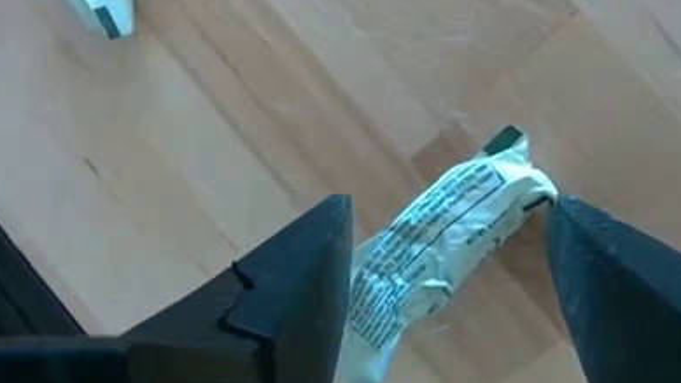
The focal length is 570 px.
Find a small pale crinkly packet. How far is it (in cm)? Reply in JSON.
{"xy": [414, 263], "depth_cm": 10.6}
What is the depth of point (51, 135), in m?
0.14
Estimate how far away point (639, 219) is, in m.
0.10
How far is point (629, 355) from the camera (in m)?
0.07
